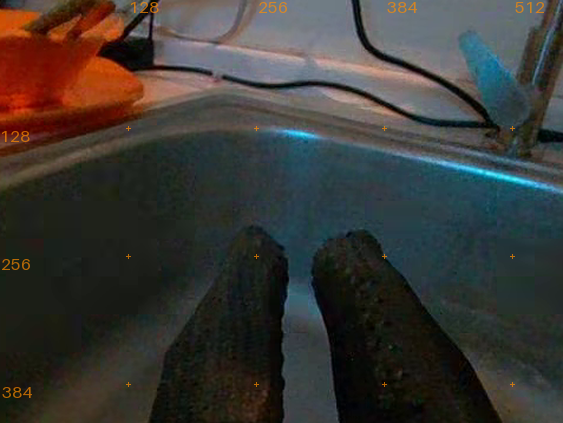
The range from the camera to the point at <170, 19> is 52.5 cm.
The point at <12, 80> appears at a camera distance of 32.8 cm.
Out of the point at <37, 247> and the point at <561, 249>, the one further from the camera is the point at <561, 249>.
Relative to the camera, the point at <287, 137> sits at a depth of 39.1 cm.
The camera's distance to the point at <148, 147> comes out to 34.6 cm.
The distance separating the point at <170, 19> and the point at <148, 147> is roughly 24.7 cm.
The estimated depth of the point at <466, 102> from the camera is 39.5 cm.
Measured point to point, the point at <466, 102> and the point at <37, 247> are 34.2 cm apart.
